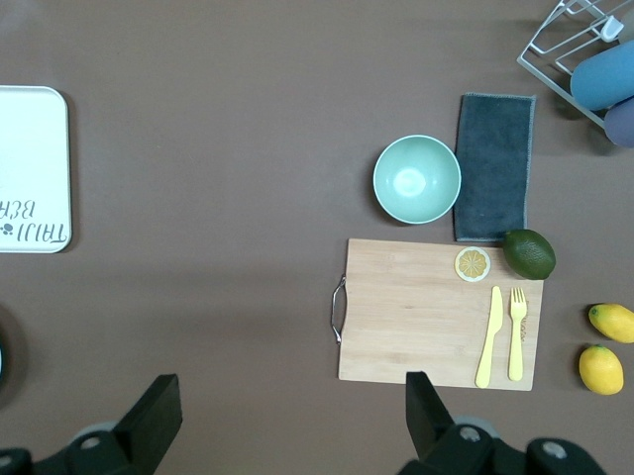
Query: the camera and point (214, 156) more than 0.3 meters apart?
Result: Yes.
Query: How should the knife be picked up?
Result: Grip it by the handle
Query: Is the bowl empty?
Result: Yes, there is nothing in the bowl.
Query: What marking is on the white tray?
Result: Dark lettering and a paw print
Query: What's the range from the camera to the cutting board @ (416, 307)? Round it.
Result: 0.62 meters.
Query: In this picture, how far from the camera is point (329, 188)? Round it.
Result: 0.62 meters.
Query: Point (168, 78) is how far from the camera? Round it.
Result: 0.61 meters.
